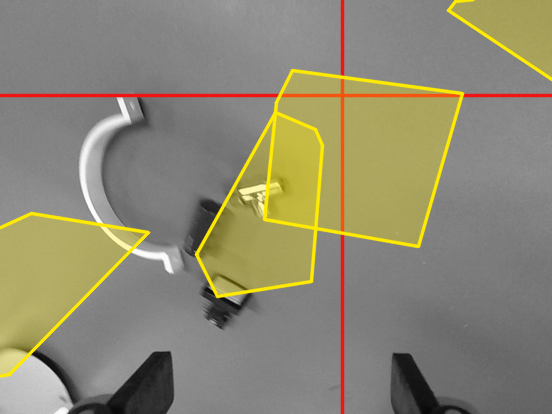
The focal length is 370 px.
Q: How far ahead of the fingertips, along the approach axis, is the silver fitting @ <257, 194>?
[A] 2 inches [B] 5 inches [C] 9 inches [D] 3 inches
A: C
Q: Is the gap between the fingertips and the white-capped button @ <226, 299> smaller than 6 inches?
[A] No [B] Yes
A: A
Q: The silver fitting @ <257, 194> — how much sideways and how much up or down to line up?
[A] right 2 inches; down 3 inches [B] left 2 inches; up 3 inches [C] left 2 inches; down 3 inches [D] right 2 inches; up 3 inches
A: B
